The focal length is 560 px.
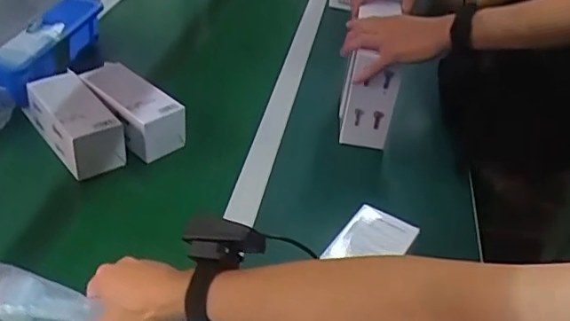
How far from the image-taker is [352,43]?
30.63 inches

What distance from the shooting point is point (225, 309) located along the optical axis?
42.7cm

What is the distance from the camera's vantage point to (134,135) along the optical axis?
30.12 inches

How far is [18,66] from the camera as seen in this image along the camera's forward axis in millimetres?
786

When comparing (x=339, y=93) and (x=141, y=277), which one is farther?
(x=339, y=93)

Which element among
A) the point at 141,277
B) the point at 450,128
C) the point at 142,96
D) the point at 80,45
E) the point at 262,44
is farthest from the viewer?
the point at 262,44

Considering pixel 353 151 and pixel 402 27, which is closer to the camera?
pixel 402 27

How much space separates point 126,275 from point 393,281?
24.9 centimetres

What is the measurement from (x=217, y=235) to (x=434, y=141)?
0.51 metres

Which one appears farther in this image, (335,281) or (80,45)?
(80,45)

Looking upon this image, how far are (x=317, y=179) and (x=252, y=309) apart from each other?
0.53 meters

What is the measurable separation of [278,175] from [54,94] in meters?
0.37

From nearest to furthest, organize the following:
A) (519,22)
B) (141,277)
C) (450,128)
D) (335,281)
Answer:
(335,281) → (141,277) → (519,22) → (450,128)

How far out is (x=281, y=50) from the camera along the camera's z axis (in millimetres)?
1332

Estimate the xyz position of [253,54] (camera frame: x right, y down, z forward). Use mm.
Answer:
(-76, -255, 1348)

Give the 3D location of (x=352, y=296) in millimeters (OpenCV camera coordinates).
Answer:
(46, 93, 381)

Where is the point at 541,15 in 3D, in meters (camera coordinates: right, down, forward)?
(0.304, -0.172, 0.666)

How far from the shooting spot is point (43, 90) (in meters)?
0.75

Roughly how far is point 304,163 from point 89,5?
439mm

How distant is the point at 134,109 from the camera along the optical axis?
756mm

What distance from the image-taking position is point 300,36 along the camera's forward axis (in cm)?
128.3

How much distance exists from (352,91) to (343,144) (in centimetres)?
10.3

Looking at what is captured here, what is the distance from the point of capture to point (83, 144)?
69.6cm
